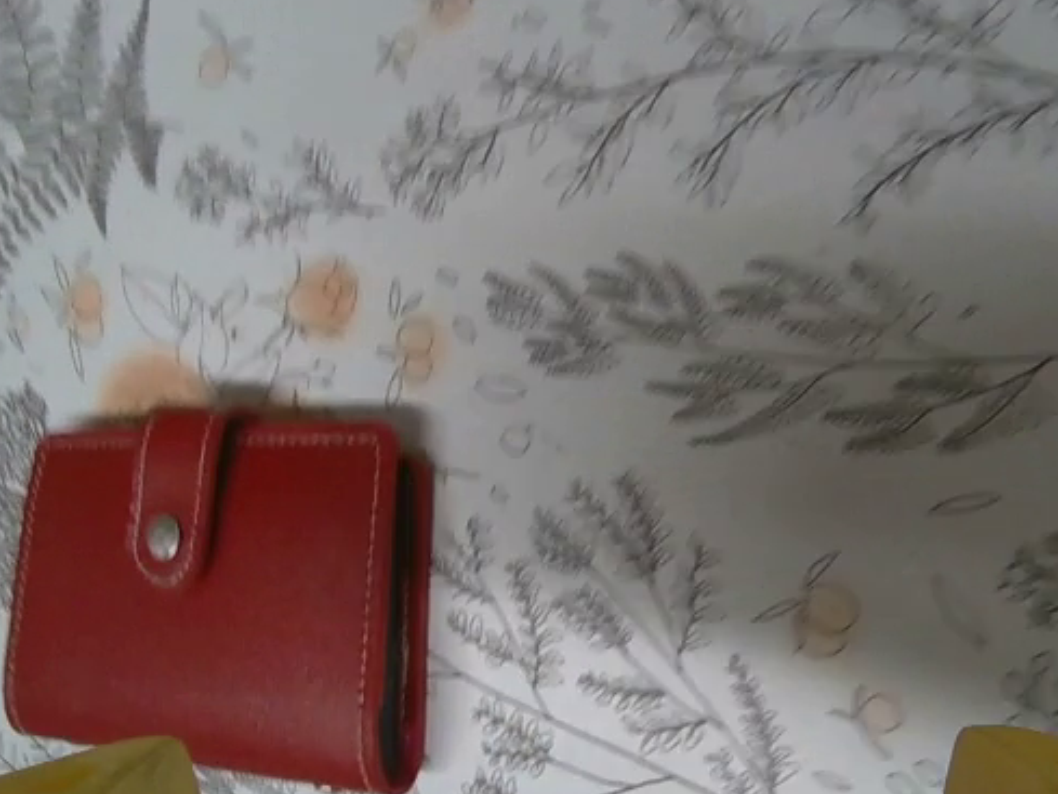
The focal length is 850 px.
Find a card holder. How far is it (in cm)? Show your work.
Pixel: (221, 600)
Endpoints: (207, 767), (248, 412)
Size in the image = sqrt((248 - 207)^2 + (767 - 412)^2) = 357 px
Actual size ≈ 7.7 cm
Depth = focal length * actual size / size in the image = 850 * 7.7 / 357 = 18.3 cm
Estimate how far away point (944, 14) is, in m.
0.15
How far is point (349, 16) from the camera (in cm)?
18.8
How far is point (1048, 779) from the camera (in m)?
0.08
